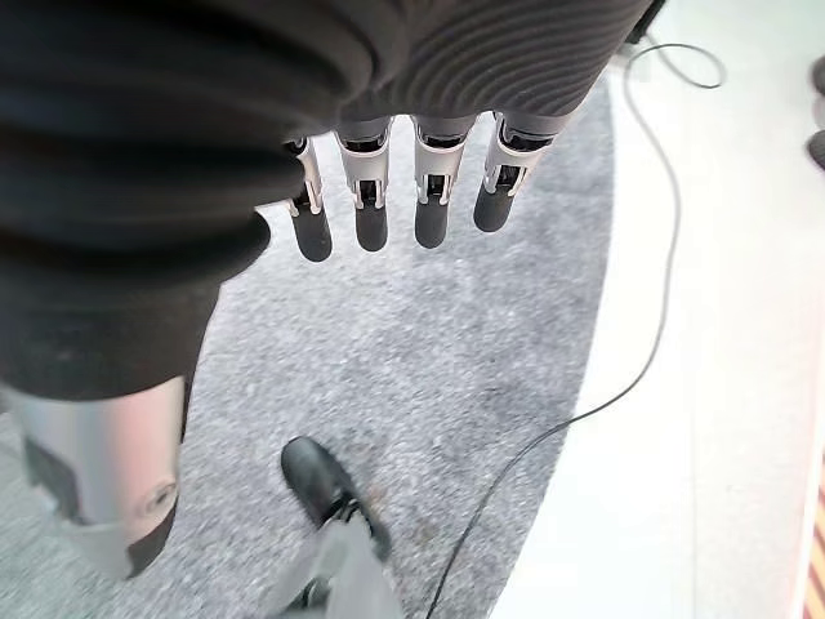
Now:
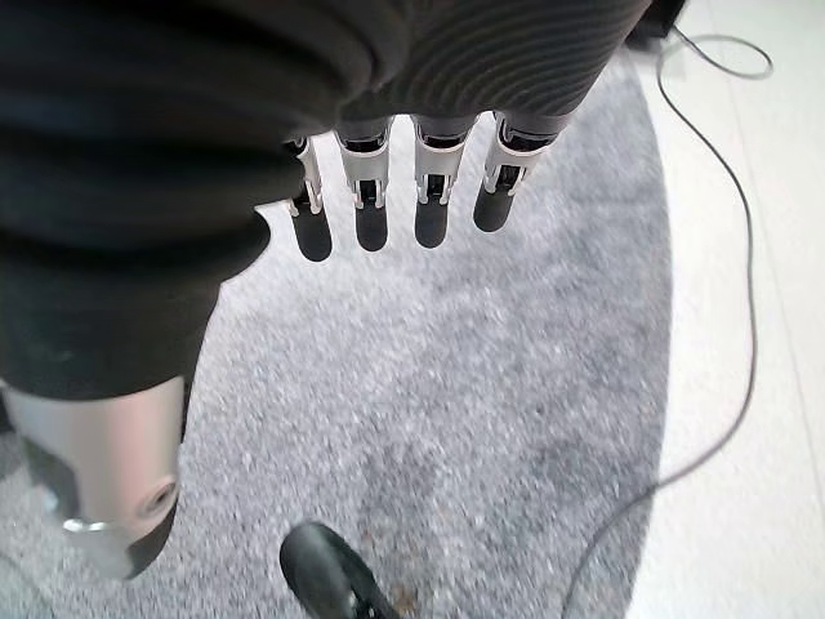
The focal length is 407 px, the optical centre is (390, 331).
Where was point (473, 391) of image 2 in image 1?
[440, 343]
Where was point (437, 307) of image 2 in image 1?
[416, 272]
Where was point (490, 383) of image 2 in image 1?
[454, 337]
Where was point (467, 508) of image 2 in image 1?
[428, 431]
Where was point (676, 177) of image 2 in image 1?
[624, 171]
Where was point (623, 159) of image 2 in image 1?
[582, 151]
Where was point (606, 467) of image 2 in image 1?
[536, 404]
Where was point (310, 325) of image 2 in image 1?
[305, 280]
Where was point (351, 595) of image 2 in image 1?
[336, 488]
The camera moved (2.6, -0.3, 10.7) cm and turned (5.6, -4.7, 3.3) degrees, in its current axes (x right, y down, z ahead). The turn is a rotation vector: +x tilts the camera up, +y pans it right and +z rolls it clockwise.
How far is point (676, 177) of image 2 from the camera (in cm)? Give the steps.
Match in image 1: (624, 171)
Lens distortion: small
Without the rotation = (624, 171) rotated by (-5.6, 4.7, -3.3) degrees = (652, 194)
Disparity in x = 652 - 676 = -24 px
Pixels from centre = 652 - 390 = 262 px
Depth = (focal length × move right - pixels from centre × move ahead) / disparity = (407 × 2.6 - 262 × 10.7) / (-24) = (1058.2 - 2803.4) / (-24) = -1745.2 / (-24) = 72.7 cm
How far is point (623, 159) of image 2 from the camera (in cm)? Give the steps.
Match in image 1: (582, 151)
Lens distortion: small
Without the rotation = (582, 151) rotated by (-5.6, 4.7, -3.3) degrees = (606, 179)
Disparity in y = 179 - 159 = 20 px
Pixels from centre = 179 - 331 = -152 px
Depth = (focal length × move down - pixels from centre × move ahead) / disparity = (407 × (-0.3) - (-152) × 10.7) / 20 = (-122.1 - (-1626.4)) / 20 = 1504.3 / 20 = 75.2 cm
